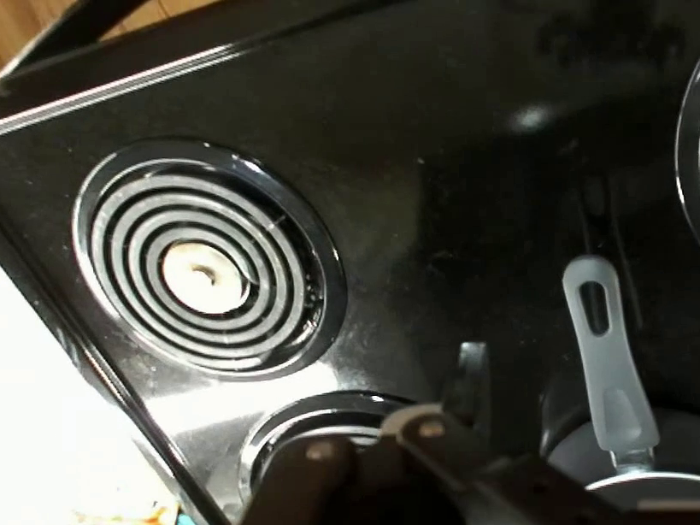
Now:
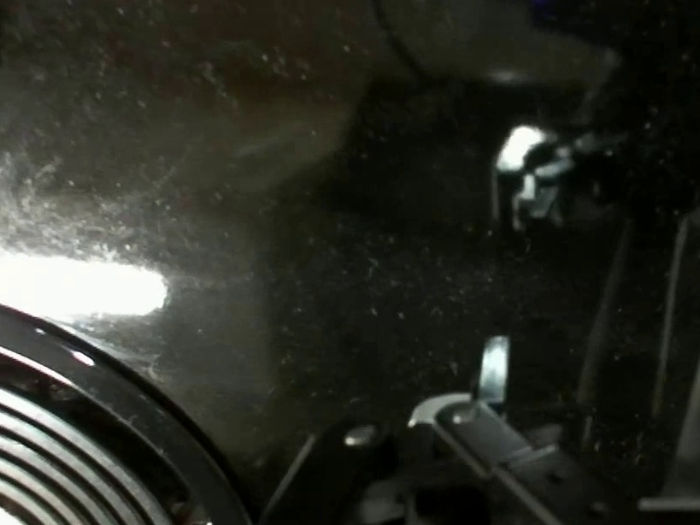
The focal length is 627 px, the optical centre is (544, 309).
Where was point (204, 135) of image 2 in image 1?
[433, 293]
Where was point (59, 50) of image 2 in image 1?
[371, 279]
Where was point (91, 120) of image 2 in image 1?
[387, 301]
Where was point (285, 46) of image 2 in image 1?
[458, 250]
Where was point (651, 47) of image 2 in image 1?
[602, 204]
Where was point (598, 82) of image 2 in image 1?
[586, 223]
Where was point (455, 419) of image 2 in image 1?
on the gripper
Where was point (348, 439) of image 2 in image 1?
on the gripper
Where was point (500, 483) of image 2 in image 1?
on the gripper
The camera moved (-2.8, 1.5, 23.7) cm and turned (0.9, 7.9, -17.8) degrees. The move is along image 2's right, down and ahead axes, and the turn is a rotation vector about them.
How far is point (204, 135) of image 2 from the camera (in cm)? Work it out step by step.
In image 1: (433, 293)
Lens distortion: small
Without the rotation = (433, 293) rotated by (-0.9, -7.9, 17.8) degrees = (352, 254)
Shift in x = 352 - 204 = 148 px
Pixels from centre = 352 - 544 = -192 px
Depth = (focal length · move right - pixels from centre · move ahead) / shift = (627 · (-2.8) - (-192) · 23.7) / 148 = (-1755.6 - (-4550.4)) / 148 = 2794.8 / 148 = 18.9 cm
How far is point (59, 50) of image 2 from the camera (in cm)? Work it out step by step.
In image 1: (371, 279)
Lens distortion: small
Without the rotation = (371, 279) rotated by (-0.9, -7.9, 17.8) degrees = (293, 220)
Shift in x = 293 - 59 = 234 px
Pixels from centre = 293 - 544 = -251 px
Depth = (focal length · move right - pixels from centre · move ahead) / shift = (627 · (-2.8) - (-251) · 23.7) / 234 = (-1755.6 - (-5948.7)) / 234 = 4193.1 / 234 = 17.9 cm
